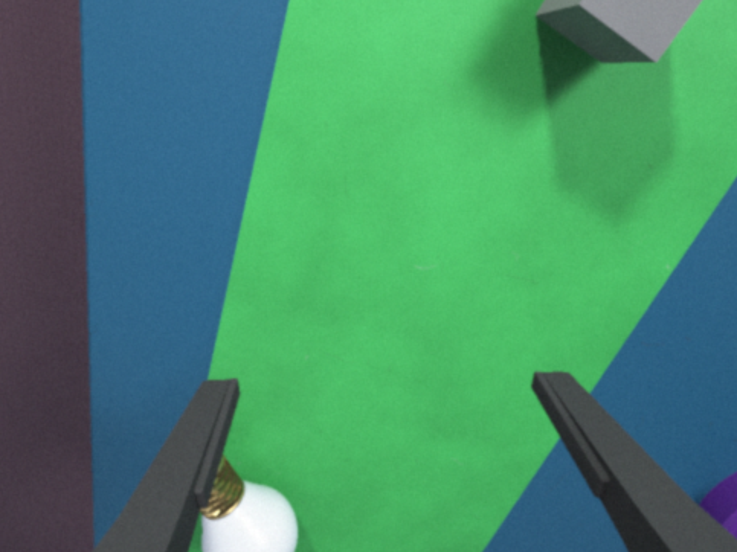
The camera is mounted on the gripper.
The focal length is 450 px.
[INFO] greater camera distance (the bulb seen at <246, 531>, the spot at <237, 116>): bulb seen at <246, 531>
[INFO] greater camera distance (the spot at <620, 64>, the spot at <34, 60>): spot at <34, 60>
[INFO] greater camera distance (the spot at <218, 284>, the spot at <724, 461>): spot at <724, 461>
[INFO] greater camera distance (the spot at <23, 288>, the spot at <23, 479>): spot at <23, 479>
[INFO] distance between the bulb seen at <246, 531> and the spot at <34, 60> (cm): 92.9
